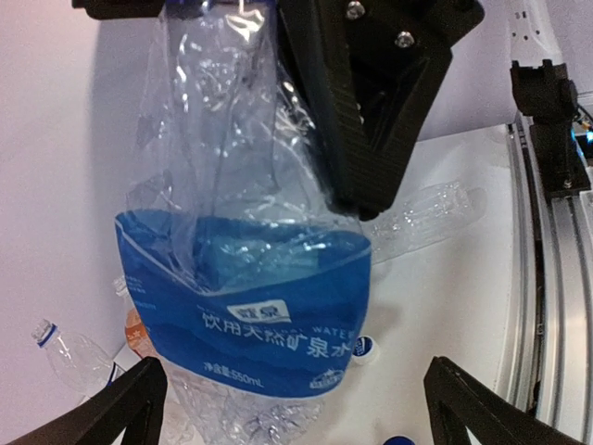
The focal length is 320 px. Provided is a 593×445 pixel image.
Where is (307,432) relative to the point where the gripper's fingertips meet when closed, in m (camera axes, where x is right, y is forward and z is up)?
(0.012, 0.175, -0.164)

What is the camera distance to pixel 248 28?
78 mm

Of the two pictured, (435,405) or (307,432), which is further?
(307,432)

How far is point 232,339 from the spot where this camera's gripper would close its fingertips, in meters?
0.02

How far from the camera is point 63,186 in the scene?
0.55m

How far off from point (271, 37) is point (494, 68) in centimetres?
62.9

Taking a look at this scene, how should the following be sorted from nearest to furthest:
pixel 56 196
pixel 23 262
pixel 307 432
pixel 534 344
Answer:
pixel 534 344, pixel 307 432, pixel 23 262, pixel 56 196

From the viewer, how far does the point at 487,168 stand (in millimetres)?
436

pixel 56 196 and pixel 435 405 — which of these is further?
pixel 56 196

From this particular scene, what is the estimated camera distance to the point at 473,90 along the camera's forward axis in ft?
1.78

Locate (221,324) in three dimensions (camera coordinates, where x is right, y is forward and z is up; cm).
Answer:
(-2.2, 9.0, -3.2)

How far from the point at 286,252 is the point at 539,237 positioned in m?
0.37

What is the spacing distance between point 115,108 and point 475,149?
0.79 m

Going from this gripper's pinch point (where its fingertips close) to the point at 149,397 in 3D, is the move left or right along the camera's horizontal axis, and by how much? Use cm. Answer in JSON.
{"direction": "left", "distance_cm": 4.5}

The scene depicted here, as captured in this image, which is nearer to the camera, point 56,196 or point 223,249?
point 223,249

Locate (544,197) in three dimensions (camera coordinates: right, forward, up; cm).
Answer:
(32.9, 32.6, 2.7)

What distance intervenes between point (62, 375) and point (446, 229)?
0.50 m

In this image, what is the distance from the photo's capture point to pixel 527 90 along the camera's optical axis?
0.985 ft

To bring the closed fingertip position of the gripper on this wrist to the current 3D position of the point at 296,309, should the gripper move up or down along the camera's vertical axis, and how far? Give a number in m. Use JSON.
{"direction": "up", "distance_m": 0.028}

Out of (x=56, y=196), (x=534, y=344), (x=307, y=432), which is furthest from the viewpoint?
(x=56, y=196)

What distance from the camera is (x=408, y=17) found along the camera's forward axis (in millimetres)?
90

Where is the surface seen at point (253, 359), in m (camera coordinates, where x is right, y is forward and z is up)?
(-0.013, 0.095, -0.046)

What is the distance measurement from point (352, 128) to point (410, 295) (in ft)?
1.03

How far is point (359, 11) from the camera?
3.31 inches

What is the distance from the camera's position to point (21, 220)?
476mm

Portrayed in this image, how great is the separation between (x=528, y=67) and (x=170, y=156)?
41.6 centimetres

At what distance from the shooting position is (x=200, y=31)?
3.12 inches
